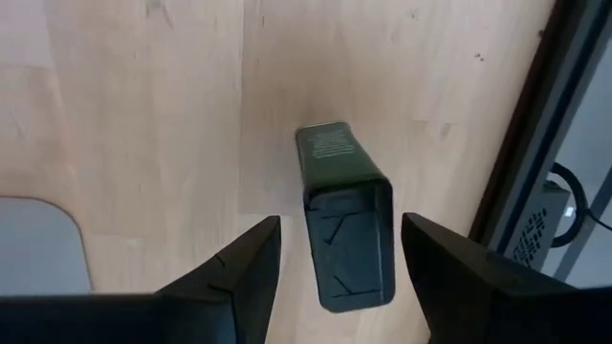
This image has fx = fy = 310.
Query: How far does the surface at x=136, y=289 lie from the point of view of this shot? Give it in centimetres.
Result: 21.4
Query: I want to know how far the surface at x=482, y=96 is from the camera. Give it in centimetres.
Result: 17.5
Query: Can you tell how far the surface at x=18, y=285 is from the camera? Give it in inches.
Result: 8.0
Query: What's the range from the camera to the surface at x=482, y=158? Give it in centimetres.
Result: 19.0
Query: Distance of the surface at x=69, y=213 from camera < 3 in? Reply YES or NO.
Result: NO.
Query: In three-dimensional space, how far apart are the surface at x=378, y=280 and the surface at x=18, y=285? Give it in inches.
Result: 9.2
